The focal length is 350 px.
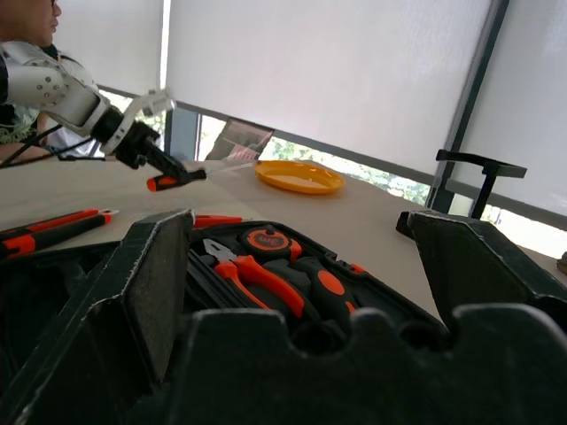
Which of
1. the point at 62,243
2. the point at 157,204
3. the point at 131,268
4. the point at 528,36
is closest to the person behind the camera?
the point at 131,268

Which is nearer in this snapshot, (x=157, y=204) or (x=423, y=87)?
(x=157, y=204)

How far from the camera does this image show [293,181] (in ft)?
2.464

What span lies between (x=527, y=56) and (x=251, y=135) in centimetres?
73.8

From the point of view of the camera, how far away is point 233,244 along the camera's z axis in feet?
1.236

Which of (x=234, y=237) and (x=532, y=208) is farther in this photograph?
(x=532, y=208)

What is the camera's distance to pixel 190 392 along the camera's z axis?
40 mm

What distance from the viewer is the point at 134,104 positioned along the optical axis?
0.431 meters

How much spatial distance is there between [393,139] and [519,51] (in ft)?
1.107

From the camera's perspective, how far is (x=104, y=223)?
421 mm

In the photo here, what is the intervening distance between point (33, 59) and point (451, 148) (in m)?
0.863

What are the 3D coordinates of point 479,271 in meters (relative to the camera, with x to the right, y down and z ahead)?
(0.038, 0.012, 0.069)

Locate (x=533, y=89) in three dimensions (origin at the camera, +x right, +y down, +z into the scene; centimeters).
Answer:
(53.7, -25.7, 76.0)

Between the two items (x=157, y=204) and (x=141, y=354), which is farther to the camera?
(x=157, y=204)

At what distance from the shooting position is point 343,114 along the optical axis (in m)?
1.093

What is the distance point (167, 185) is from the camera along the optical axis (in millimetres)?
477

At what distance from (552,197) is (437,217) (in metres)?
0.856

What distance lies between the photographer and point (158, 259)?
2.79 inches

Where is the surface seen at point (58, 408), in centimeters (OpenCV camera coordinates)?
(-3.2, 2.8, 4.9)

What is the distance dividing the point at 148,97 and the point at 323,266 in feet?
1.000

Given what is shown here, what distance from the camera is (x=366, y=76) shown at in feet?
3.369

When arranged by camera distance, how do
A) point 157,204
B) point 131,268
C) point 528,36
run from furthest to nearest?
point 528,36, point 157,204, point 131,268

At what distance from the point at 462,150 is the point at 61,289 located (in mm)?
882
